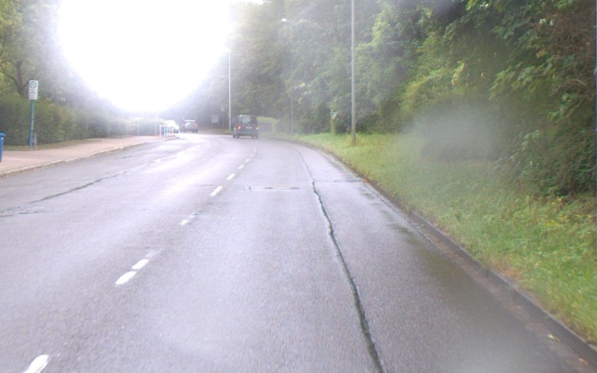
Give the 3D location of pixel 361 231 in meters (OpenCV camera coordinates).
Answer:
(0.86, 0.57, 14.76)

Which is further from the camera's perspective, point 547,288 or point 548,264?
point 548,264

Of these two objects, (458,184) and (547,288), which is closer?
(547,288)

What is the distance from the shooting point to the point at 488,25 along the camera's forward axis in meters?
19.3

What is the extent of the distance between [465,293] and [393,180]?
12.1 meters

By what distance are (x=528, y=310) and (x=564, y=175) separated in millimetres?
7854

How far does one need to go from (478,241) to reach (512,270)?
1483 millimetres

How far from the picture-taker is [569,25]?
12090 mm

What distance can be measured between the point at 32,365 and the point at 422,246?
286 inches

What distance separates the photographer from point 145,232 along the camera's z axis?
46.3 feet

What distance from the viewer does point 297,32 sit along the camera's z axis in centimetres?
7267

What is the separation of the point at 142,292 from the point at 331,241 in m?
4.82

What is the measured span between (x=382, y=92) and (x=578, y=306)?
169 ft

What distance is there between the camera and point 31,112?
60591 mm

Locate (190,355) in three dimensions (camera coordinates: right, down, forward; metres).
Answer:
(-0.70, 1.04, 7.15)

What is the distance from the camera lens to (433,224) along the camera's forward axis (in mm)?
15624

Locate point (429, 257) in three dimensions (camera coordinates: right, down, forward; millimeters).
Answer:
(1425, 737, 11980)

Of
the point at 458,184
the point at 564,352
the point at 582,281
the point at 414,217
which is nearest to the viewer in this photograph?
the point at 564,352

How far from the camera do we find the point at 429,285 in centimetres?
1011

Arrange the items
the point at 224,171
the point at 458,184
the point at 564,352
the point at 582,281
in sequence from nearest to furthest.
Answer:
the point at 564,352, the point at 582,281, the point at 458,184, the point at 224,171

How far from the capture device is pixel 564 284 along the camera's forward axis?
8737 mm

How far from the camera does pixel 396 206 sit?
736 inches
